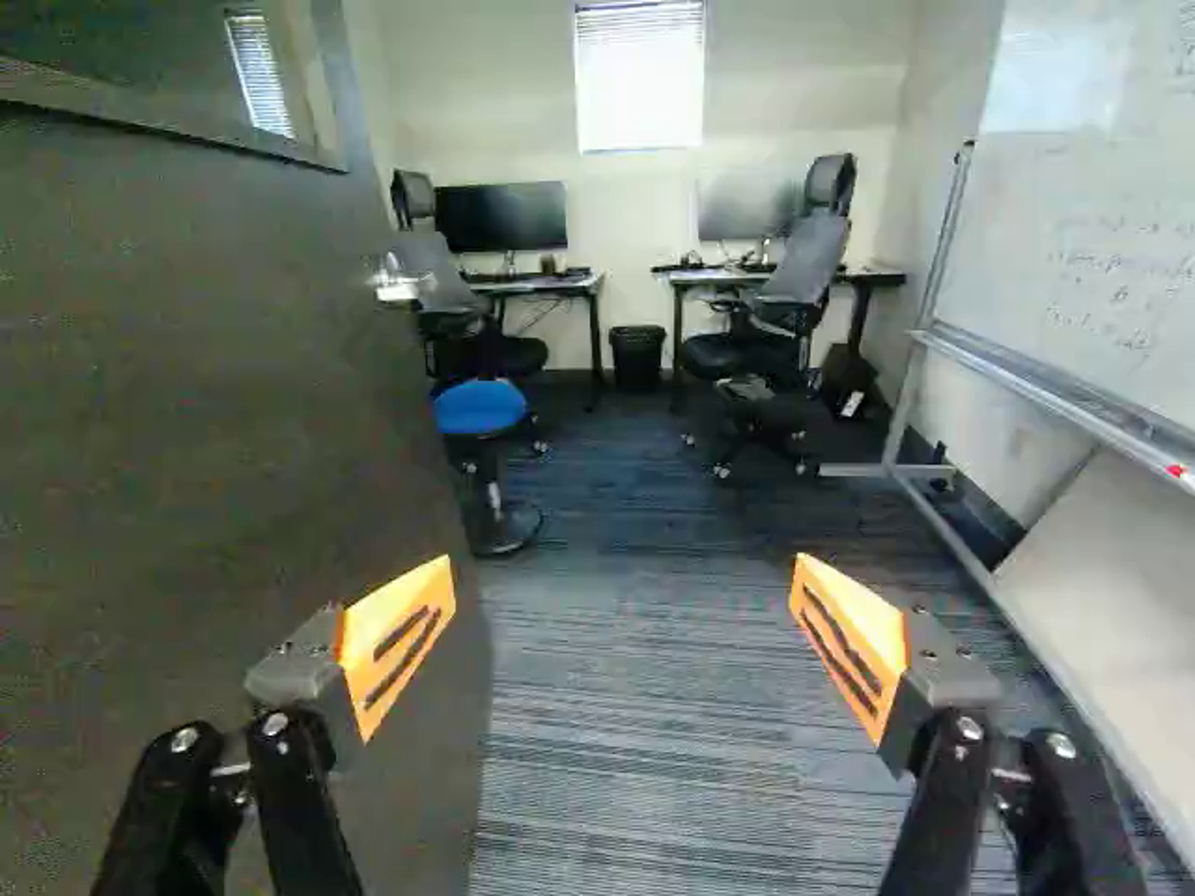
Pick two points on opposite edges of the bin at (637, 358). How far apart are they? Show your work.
True span ≈ 43.0 cm
Opposite edges: (637, 325), (637, 391)
Span in pixels = 391 - 325 = 66 px
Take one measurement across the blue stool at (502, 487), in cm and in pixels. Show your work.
True span ≈ 60.9 cm
Opposite edges: (472, 380), (519, 548)
Span in pixels = √((519 - 472)² + (548 - 380)²) = 174 px
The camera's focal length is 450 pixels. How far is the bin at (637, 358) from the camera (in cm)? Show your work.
Depth = focal length × true span / span in pixels = 450 × 43.0 / 66 = 293.2 cm
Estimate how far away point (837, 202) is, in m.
1.753
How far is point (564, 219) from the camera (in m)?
2.727
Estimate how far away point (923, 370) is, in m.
2.147
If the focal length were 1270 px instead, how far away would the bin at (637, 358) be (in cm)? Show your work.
Depth = focal length × true span / span in pixels = 1270 × 43.0 / 66 = 827.4 cm
